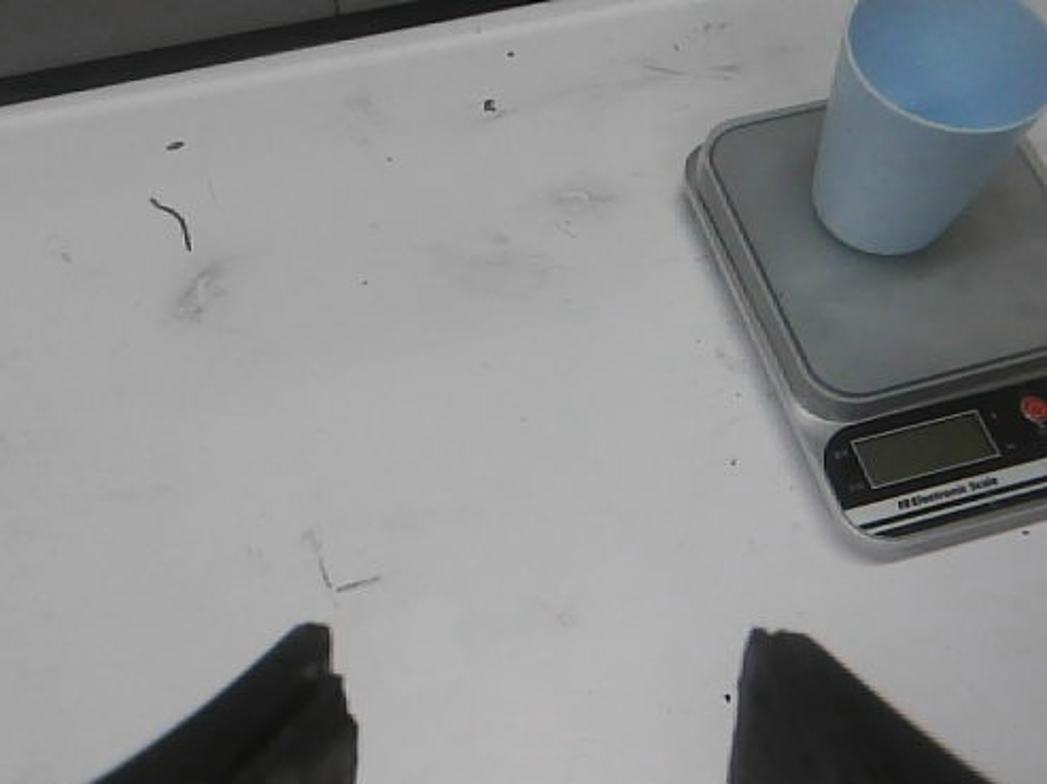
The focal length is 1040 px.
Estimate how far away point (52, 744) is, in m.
0.36
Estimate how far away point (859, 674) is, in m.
0.39
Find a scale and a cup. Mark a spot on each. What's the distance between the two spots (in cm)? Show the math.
Scale: pixel (967, 394), depth ≈ 41.3 cm
Cup: pixel (943, 79), depth ≈ 39.9 cm
Difference across the image ≈ 11.9 cm
Depth difference = 41.3 − 39.9 = 1.4 cm
Straight-line distance = √(difference across the image² + depth difference²) = √(11.9² + 1.4²) = 12.0 cm
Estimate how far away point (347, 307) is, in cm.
44.7
